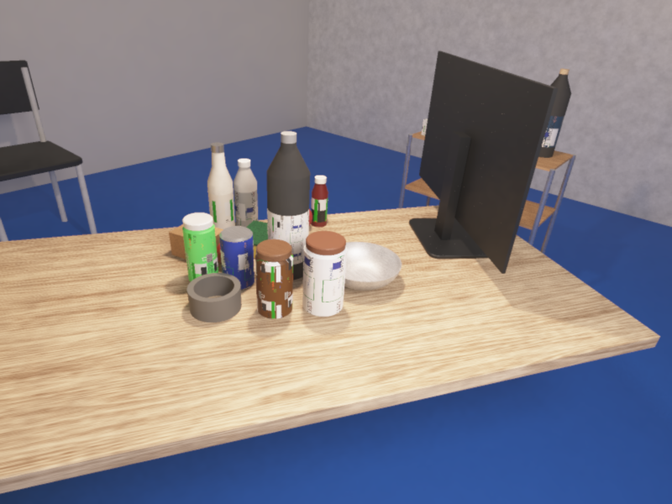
Query: Is the can at [238, 254] nearer to the point the photo was taken from than the bowl at [370, 266]? Write 1 for yes and 0 for no.
Result: 1
Query: Is the bottle at [289, 199] nearer to the point the photo was taken from than pixel [164, 501]? Write 1 for yes and 0 for no.
Result: 1
Query: Is pixel [316, 191] nearer to the point the photo was taken from than pixel [510, 240]? Write 1 for yes and 0 for no.
Result: 0
